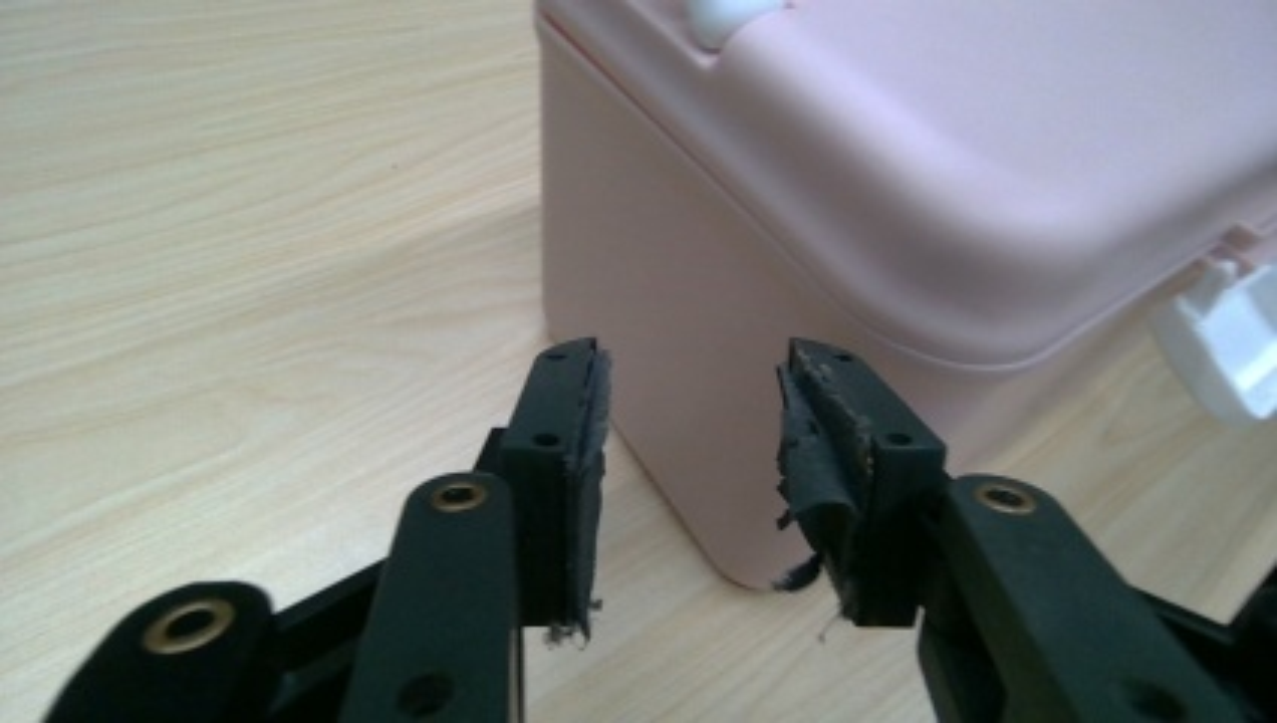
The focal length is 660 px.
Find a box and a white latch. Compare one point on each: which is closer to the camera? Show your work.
Box: pixel (917, 182), depth ≈ 10.2 cm
White latch: pixel (1218, 323), depth ≈ 14.9 cm
Comparison: 10.2 < 14.9
Closer: box
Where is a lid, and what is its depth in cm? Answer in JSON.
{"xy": [992, 158], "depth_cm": 10.3}
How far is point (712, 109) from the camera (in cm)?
12.6
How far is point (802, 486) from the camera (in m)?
0.080
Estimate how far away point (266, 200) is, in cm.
29.5
